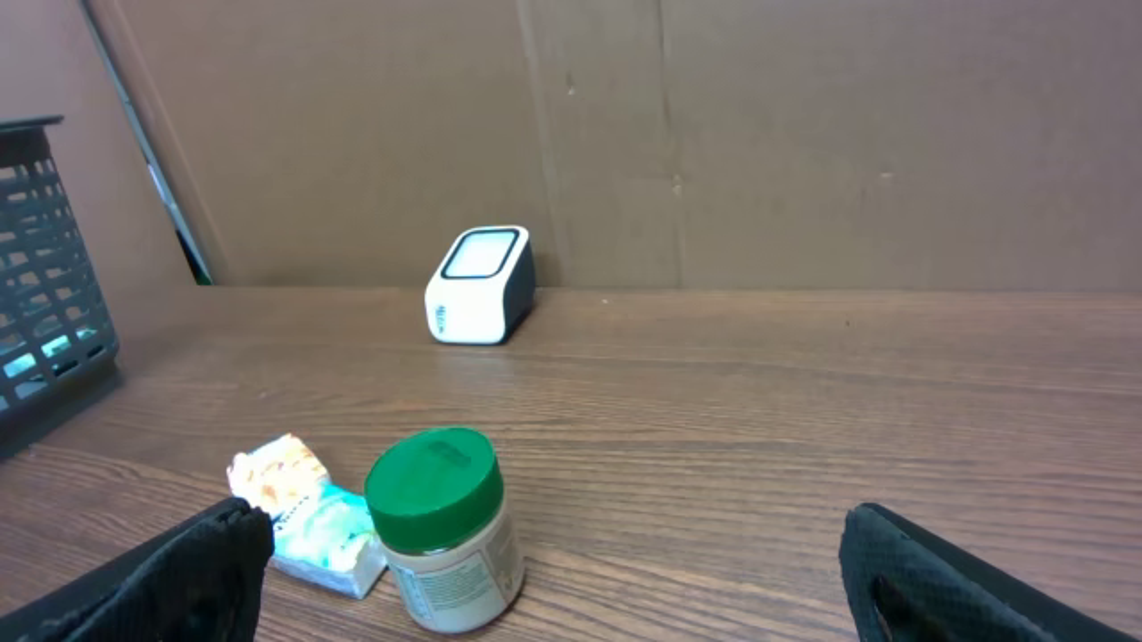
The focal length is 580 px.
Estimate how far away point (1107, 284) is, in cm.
49.2
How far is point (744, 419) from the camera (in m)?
0.415
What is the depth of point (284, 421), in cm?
51.3
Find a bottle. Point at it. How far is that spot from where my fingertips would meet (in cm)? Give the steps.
Where the fingertips would meet: pixel (564, 531), depth: about 9.5 cm
Bottle: pixel (434, 482), depth: about 27.5 cm
Forward = object depth - fingertip depth = 27.5 - 9.5 = 18.0 cm
Right of the fingertips: about -6.2 cm
Down from the fingertips: about 4.3 cm
Distance = sqrt(forward^2 + right^2 + down^2) = sqrt(18.0^2 + (-6.2)^2 + 4.3^2) = 19.5 cm
